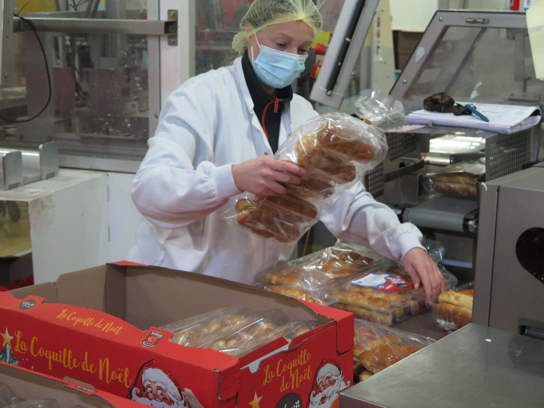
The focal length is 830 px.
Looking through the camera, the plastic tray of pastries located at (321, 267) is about 2.10m away.
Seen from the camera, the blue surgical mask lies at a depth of 2.10m.
